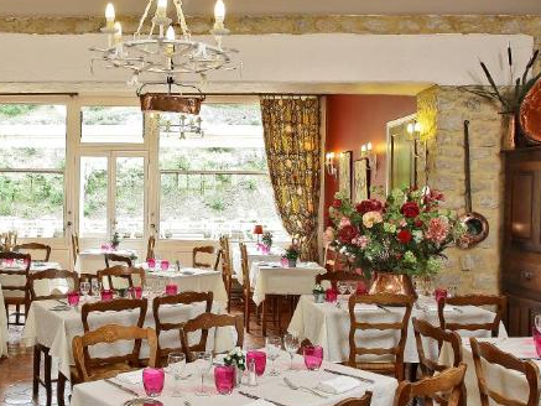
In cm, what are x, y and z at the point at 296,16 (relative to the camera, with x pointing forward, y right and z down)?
(640, 21, -174)

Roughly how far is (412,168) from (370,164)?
4.91 ft

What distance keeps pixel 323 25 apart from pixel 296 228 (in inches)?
171

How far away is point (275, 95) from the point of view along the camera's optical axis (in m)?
10.1

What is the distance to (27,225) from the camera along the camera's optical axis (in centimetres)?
962

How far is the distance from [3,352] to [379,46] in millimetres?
4413

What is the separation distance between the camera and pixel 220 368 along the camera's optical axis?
111 inches

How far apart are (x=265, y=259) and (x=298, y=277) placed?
2.80 feet

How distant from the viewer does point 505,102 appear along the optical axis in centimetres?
648

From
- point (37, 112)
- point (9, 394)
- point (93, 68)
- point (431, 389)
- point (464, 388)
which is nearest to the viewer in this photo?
point (431, 389)

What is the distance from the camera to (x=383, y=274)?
16.1ft

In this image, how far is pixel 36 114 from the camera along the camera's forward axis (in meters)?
9.67

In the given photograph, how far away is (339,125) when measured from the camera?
9865 millimetres

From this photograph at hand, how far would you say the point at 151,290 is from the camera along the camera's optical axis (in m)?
5.86

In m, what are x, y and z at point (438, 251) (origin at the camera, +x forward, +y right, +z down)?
(4.88, 1.12, 0.34)

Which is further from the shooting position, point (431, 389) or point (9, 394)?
point (9, 394)

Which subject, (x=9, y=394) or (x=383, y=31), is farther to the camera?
(x=383, y=31)

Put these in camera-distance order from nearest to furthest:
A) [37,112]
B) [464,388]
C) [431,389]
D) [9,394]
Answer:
[431,389]
[464,388]
[9,394]
[37,112]

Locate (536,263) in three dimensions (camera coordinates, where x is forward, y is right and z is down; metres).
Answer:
(6.02, 2.14, 0.50)

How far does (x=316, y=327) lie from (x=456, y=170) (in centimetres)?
248

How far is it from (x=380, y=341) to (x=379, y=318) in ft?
0.68

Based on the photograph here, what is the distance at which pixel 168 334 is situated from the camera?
4596 mm
